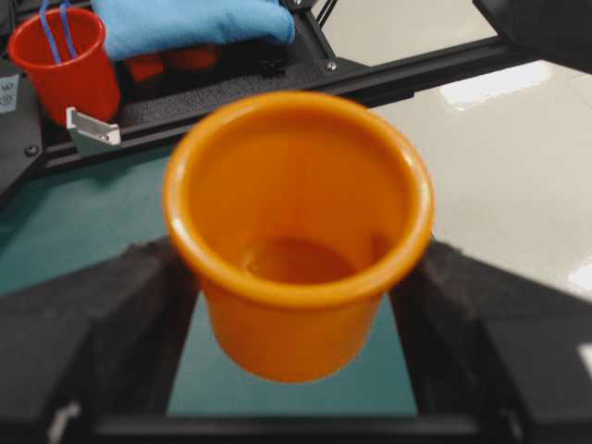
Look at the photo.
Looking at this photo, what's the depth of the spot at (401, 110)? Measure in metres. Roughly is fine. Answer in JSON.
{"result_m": 1.65}
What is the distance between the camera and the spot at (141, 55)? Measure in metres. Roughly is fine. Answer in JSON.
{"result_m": 0.45}
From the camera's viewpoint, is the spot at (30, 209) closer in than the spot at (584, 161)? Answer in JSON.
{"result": true}
